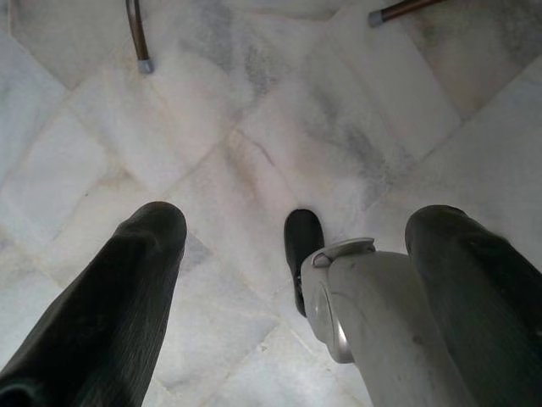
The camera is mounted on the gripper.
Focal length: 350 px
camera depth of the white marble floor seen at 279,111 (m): 0.574
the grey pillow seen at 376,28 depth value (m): not found
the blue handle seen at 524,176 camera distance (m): no blue handle visible
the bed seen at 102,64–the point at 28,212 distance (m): no bed in this image
